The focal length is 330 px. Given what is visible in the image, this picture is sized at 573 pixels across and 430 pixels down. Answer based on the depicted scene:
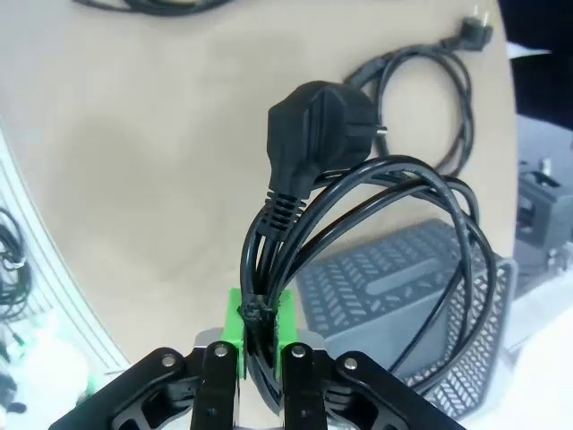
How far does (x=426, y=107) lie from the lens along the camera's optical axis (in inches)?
12.63

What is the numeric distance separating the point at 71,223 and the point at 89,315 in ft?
0.929

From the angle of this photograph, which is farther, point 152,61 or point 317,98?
point 152,61

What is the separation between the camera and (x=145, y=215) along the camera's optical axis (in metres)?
0.319

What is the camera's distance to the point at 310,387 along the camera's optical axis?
0.275 ft

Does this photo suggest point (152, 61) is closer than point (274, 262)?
No

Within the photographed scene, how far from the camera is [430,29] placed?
28.6 cm

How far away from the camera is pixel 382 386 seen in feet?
0.275

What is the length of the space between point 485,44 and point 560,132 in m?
1.711

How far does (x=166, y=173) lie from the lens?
0.306 m

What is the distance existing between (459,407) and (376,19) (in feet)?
1.776

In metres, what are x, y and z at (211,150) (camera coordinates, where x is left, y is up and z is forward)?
(0.075, 0.069, 0.305)

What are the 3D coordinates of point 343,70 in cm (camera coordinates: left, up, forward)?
(-5.4, 14.8, 29.4)

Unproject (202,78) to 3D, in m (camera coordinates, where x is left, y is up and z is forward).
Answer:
(0.080, 0.133, 0.277)

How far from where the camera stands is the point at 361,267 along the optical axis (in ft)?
1.096

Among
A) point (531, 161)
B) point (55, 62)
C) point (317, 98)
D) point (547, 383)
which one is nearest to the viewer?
point (317, 98)

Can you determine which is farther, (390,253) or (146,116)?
(390,253)

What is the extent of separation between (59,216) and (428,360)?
0.580 meters

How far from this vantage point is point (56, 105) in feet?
0.843

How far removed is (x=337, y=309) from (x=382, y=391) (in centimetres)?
20.7

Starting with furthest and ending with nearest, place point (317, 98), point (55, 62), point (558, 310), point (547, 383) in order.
point (558, 310) > point (547, 383) > point (55, 62) > point (317, 98)

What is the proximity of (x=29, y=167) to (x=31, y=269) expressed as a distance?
0.295 meters

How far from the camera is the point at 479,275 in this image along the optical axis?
264 millimetres
